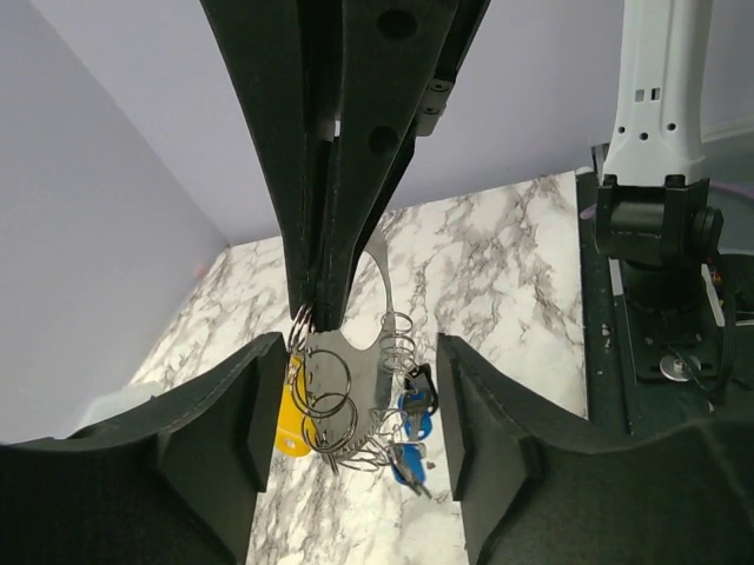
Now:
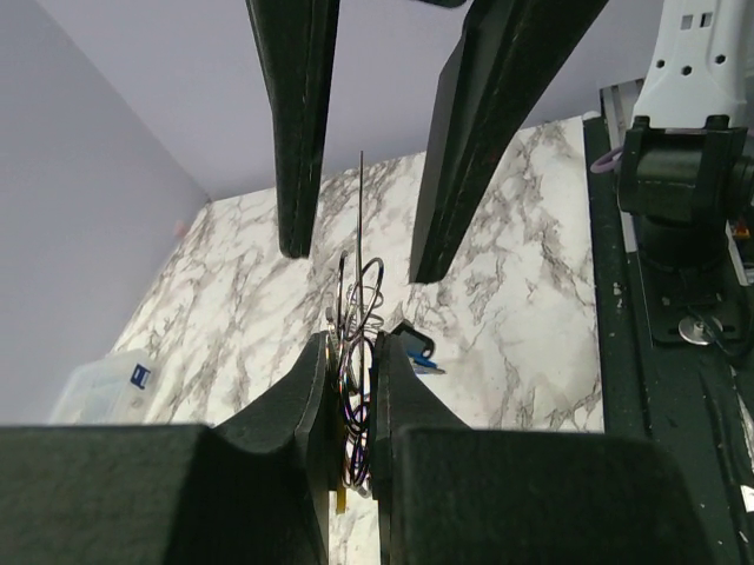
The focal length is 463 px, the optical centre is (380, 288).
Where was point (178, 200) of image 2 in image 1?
[199, 244]
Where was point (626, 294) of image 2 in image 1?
[613, 335]
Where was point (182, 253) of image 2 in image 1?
[200, 294]
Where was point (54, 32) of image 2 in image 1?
[101, 95]
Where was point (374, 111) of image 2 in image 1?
hidden
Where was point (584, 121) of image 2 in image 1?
[577, 176]
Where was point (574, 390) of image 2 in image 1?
hidden
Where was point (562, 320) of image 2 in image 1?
[552, 358]
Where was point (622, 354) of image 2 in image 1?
[609, 391]
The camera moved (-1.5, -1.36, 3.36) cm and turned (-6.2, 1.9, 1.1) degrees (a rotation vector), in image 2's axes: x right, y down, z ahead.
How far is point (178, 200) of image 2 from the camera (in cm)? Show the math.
Same point in image 1: (199, 244)
Lens distortion: small
Without the rotation = (199, 244) rotated by (6.2, -1.9, -1.1) degrees = (177, 196)
Disparity in y = 196 - 200 = -4 px, too small to triangulate
Depth: about 88.8 cm
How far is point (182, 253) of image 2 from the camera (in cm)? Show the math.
Same point in image 1: (200, 294)
Lens distortion: small
Without the rotation = (200, 294) rotated by (6.2, -1.9, -1.1) degrees = (181, 247)
Disparity in y = 247 - 253 = -6 px, too small to triangulate
Depth: about 84.0 cm
